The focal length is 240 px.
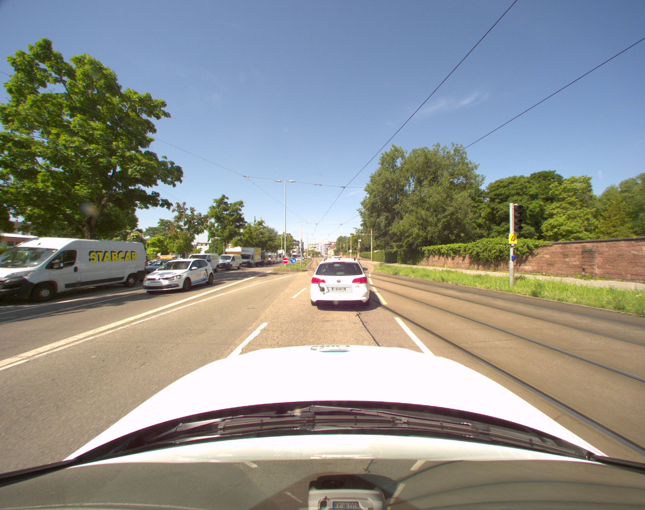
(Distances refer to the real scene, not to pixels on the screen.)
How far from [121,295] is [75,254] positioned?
278cm

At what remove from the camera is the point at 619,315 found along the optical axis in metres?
5.62

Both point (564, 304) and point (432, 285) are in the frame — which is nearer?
point (564, 304)

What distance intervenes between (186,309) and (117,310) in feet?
6.88

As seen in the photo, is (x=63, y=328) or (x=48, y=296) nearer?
(x=63, y=328)

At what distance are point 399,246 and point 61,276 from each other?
3497 cm

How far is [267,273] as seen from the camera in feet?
70.1

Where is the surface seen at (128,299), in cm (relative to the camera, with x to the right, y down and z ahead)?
(-748, 169, 908)

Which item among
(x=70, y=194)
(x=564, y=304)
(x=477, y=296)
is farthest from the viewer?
(x=70, y=194)

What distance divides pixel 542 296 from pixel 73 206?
68.1 ft

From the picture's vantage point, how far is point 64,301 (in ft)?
30.2

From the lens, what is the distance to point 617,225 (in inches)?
1747

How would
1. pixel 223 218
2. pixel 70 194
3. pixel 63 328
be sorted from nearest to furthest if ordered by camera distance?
pixel 63 328 < pixel 70 194 < pixel 223 218

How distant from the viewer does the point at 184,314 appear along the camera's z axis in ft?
20.6

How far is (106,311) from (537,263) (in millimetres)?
21816

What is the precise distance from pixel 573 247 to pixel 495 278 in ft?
21.8

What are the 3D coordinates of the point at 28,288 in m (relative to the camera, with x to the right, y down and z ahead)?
(-10.71, 1.24, 8.66)

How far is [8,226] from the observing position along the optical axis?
1546 centimetres

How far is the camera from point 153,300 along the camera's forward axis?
8569 millimetres

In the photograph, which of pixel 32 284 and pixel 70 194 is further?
pixel 70 194

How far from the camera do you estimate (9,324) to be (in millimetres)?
5743

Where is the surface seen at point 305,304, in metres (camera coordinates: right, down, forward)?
(-0.64, 1.53, 7.35)

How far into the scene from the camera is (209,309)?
674 cm
